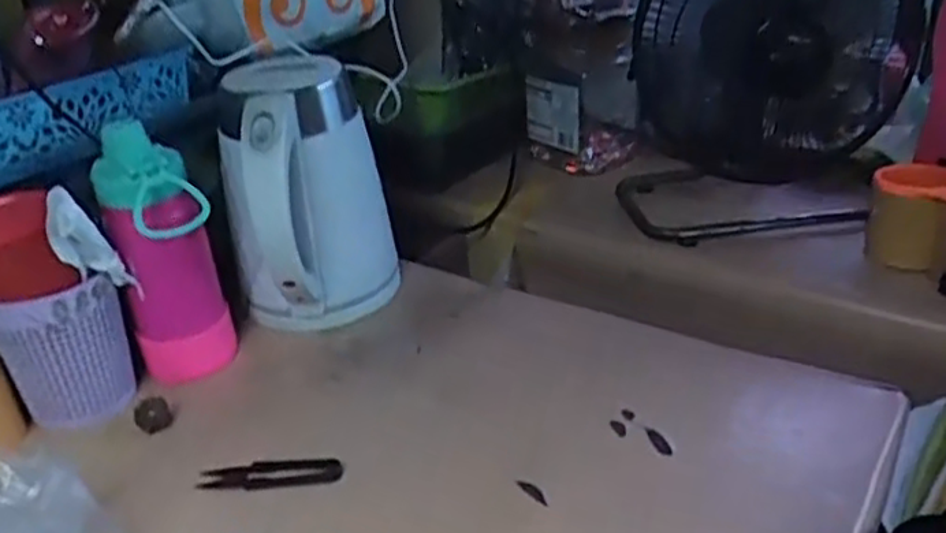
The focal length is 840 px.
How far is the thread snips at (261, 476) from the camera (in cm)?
58.5
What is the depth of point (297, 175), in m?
0.669
